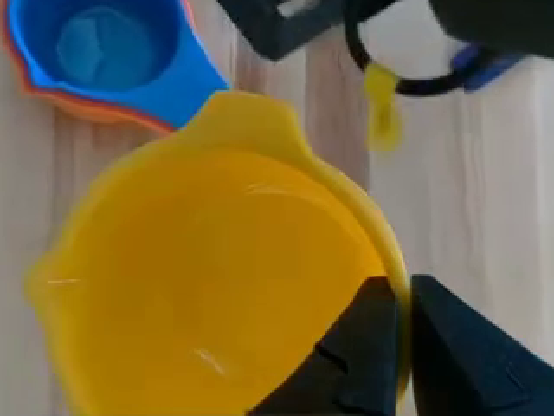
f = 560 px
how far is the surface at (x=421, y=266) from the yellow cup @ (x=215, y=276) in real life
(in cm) 26.4 cm
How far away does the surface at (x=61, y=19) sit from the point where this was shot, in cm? 30.0 cm
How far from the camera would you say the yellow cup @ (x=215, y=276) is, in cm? 12.9 cm
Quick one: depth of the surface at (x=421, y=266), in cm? 36.8 cm
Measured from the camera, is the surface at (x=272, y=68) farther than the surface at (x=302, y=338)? yes
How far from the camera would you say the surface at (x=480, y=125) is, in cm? 38.9 cm
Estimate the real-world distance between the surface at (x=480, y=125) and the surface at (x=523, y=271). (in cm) 11.0 cm
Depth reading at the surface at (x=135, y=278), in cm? 12.6 cm
